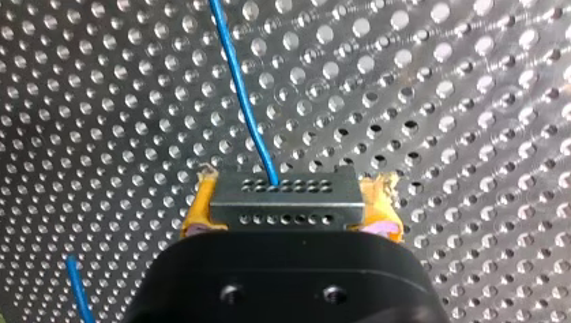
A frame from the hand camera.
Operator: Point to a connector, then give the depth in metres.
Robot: (286, 202), 0.113 m
